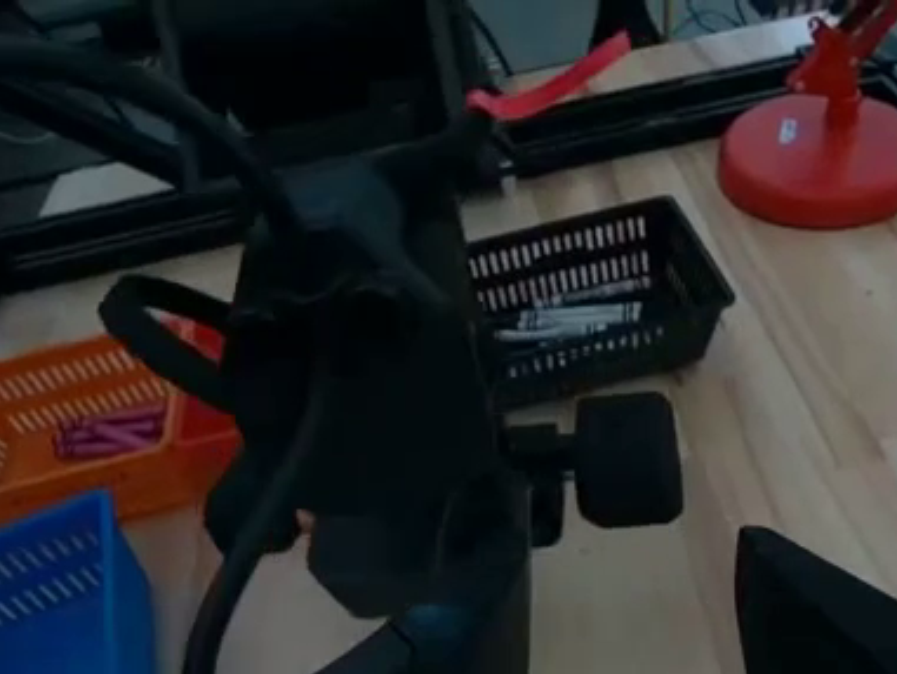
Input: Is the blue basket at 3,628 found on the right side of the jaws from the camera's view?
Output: nope
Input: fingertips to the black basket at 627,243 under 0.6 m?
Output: yep
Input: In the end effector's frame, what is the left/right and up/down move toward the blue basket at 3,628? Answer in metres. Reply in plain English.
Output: Move the gripper 0.296 m left and 0.176 m down.
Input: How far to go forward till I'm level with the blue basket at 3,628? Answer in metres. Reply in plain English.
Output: That'd be 0.228 m.
